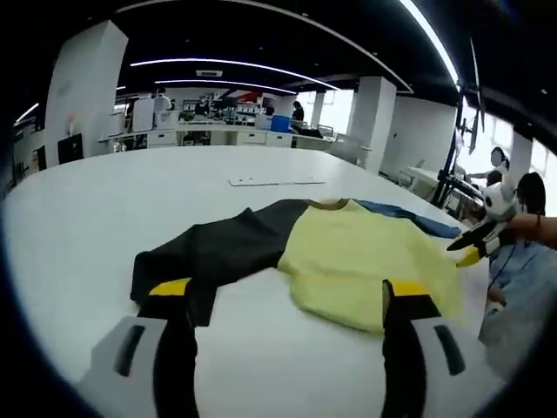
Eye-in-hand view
**At what distance from the camera does the point at (x=408, y=165) appear?
(A) 7.3 meters (B) 2.4 meters (C) 1.4 meters (D) 4.2 meters**
D

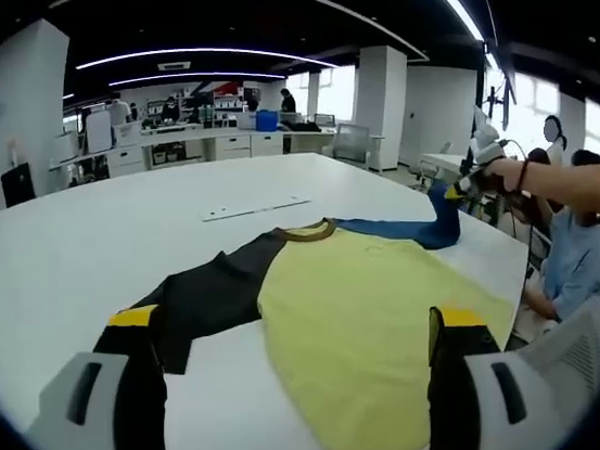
**At what distance from the camera does the point at (x=464, y=161) appear?
(A) 1.4 meters (B) 0.8 meters (C) 0.5 meters (D) 0.3 meters**
B

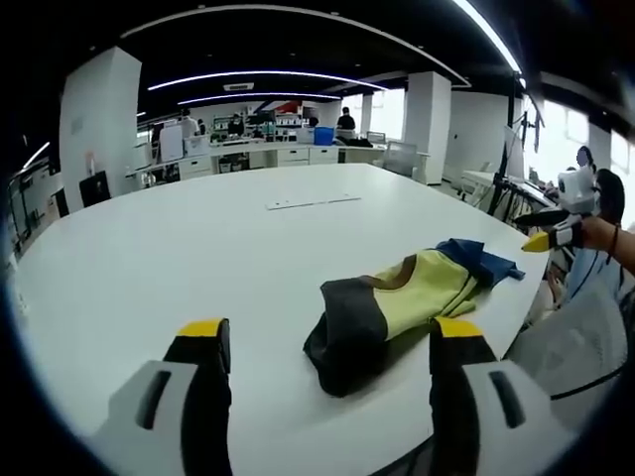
**At what distance from the camera does the point at (x=343, y=138) appear?
(A) 1.7 meters (B) 0.6 meters (C) 1.0 meters (D) 2.8 meters**
D

